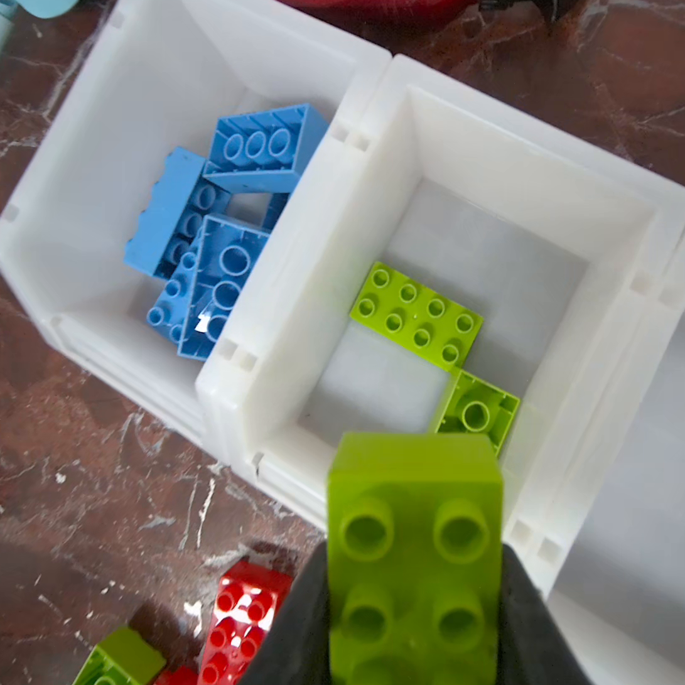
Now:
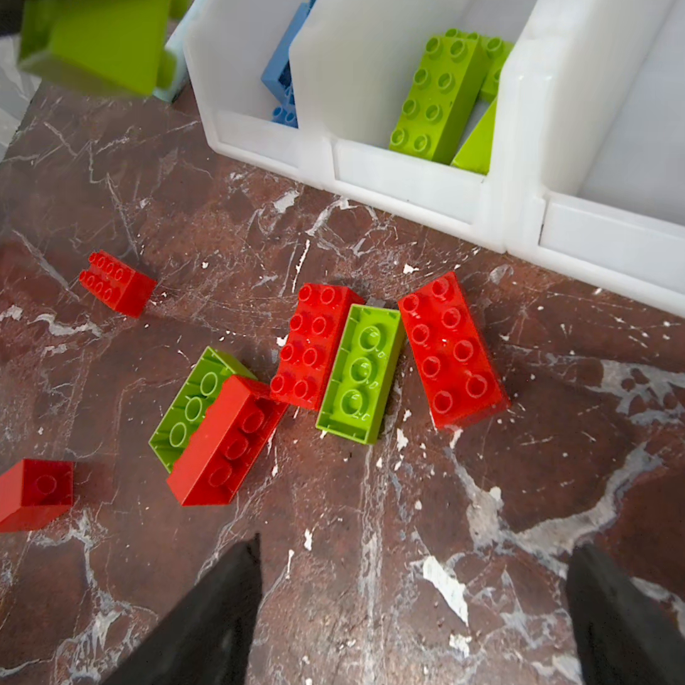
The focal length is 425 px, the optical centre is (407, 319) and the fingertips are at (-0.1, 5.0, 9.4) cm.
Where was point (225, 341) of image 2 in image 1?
[111, 596]
